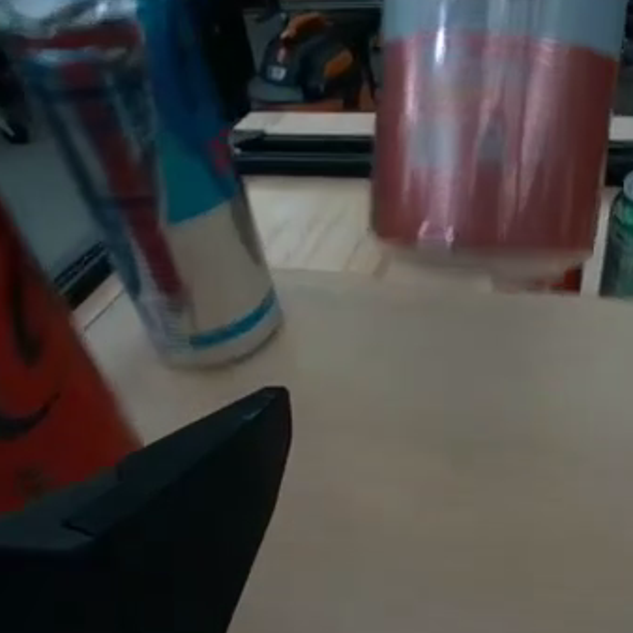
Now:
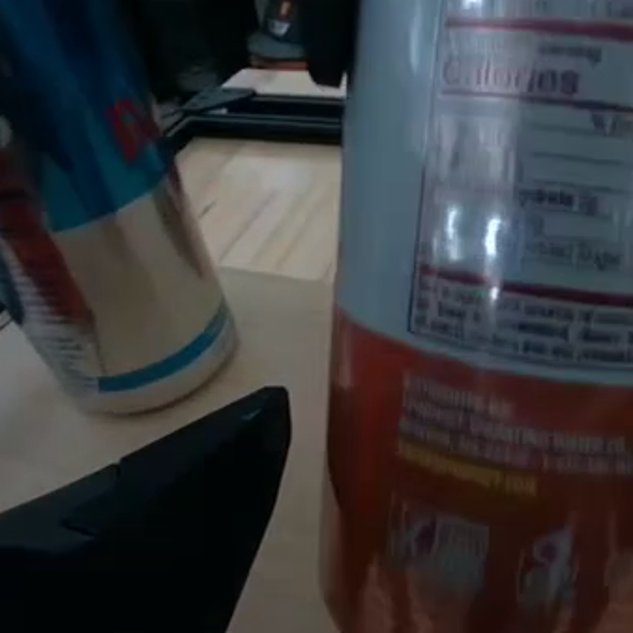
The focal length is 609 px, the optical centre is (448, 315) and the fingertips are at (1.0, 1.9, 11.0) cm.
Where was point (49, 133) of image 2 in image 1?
[170, 158]
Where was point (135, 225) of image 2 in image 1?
[217, 224]
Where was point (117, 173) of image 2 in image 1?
[208, 186]
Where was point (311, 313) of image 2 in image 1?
[338, 294]
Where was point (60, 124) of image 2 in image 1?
[176, 153]
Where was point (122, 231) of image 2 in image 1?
[209, 228]
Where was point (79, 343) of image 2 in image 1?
[178, 307]
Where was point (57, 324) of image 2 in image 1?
[163, 293]
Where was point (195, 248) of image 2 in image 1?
[255, 243]
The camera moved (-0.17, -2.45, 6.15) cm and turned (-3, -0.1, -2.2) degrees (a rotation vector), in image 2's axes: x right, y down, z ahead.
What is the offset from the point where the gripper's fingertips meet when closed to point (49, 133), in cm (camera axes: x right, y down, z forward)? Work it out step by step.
Match in image 1: (170, 158)
Lens distortion: small
Without the rotation = (170, 158) rotated by (3, 0.1, 2.2) degrees = (174, 113)
Disparity in x = 174 - 49 = 125 px
Pixels from centre = 174 - 448 = -274 px
Depth = (focal length · move right - pixels from centre · move ahead) / disparity = (609 · (-0.17) - (-274) · 6.15) / 125 = (-103.53 - (-1685.1)) / 125 = 1581.57 / 125 = 12.7 cm
Right of the camera = (x - centre x) · depth / focal length = (49 - 448) · 12.7 / 609 = -8.3 cm
Down from the camera = (y - centre y) · depth / focal length = (133 - 315) · 12.7 / 609 = -3.8 cm
From the fingertips = (right, down, depth) - fingertips = (-8.3, -3.8, 12.7) - (1.0, 1.9, 11.0) = (-9.3, -5.7, 1.7) cm
Between the fingers? no
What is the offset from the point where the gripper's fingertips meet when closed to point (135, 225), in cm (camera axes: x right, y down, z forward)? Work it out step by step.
Match in image 1: (217, 224)
Lens distortion: small
Without the rotation = (217, 224) rotated by (3, 0.1, 2.2) degrees = (220, 182)
Disparity in x = 220 - 135 = 85 px
Pixels from centre = 220 - 448 = -228 px
Depth = (focal length · move right - pixels from centre · move ahead) / disparity = (609 · (-0.17) - (-228) · 6.15) / 85 = (-103.53 - (-1402.2)) / 85 = 1298.67 / 85 = 15.3 cm
Right of the camera = (x - centre x) · depth / focal length = (135 - 448) · 15.3 / 609 = -7.9 cm
Down from the camera = (y - centre y) · depth / focal length = (225 - 315) · 15.3 / 609 = -2.3 cm
From the fingertips = (right, down, depth) - fingertips = (-7.9, -2.3, 15.3) - (1.0, 1.9, 11.0) = (-8.9, -4.2, 4.3) cm
Between the fingers? no
